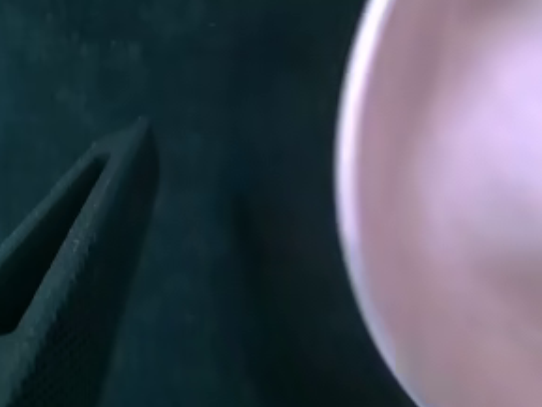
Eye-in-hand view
In this image, the depth of the pink bowl seen at (533, 209) is roughly 6.2 inches.
Behind the spot at (81, 304), at a greater camera distance, sits the spot at (10, 92), by 2.9 inches.
Measured from the camera, the spot at (197, 312) is 7.2 inches away.
Measured from the camera, the spot at (96, 44) is 6.4 inches away.
The Euclidean distance from the spot at (312, 317) to the pink bowl seen at (533, 209) measures 2.8 inches.
The spot at (312, 317) has a depth from the camera of 7.3 inches.
The spot at (301, 85) sits 6.6 inches from the camera.
